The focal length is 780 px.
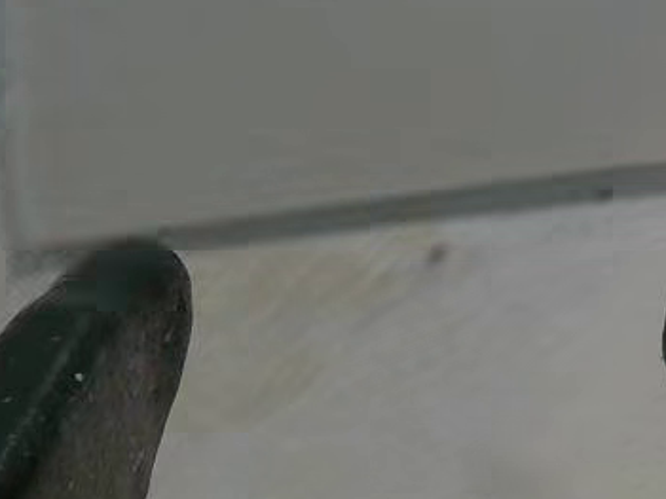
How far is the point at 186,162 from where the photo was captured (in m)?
0.152

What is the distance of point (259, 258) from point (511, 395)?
0.101 metres

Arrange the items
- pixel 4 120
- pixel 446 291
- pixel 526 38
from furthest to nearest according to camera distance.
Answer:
pixel 446 291
pixel 526 38
pixel 4 120

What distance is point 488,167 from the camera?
185mm

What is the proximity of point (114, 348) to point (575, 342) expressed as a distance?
18.3cm

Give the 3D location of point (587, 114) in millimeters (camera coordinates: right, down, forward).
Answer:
(64, -34, 189)

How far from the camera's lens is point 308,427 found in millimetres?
202

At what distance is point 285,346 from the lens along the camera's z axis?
0.609 feet

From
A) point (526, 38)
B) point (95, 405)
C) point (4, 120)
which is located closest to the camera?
point (95, 405)

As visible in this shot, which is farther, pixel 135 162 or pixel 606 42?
pixel 606 42

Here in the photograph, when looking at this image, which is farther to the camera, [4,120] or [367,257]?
[367,257]

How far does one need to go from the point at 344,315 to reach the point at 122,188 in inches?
2.53

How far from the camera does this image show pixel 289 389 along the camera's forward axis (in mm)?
193

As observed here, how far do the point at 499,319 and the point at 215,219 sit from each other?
91mm

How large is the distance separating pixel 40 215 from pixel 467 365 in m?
0.122

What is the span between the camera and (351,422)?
20.8 centimetres

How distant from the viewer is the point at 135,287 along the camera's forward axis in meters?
0.087

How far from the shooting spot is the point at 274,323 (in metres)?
0.181

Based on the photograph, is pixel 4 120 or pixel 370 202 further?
pixel 370 202

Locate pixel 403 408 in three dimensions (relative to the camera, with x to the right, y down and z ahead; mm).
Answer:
(20, 44, 214)

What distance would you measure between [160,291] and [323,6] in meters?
0.078

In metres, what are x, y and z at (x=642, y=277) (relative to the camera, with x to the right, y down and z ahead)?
(0.094, 0.009, 0.230)

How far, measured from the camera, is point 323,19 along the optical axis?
0.149 meters
